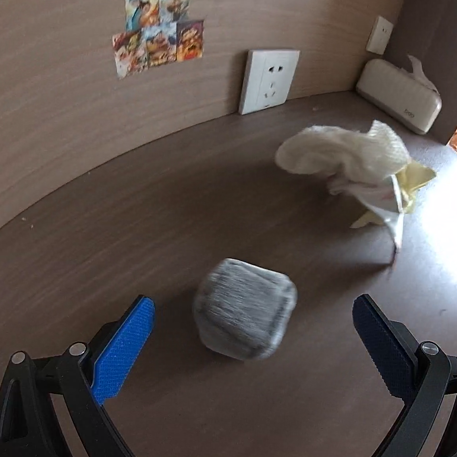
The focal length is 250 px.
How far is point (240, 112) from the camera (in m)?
0.27
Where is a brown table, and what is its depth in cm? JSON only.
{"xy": [210, 213], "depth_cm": 18.5}
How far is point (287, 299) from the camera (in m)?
0.12
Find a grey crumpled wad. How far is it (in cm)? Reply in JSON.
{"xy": [245, 308], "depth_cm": 10.9}
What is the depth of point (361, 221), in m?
0.20
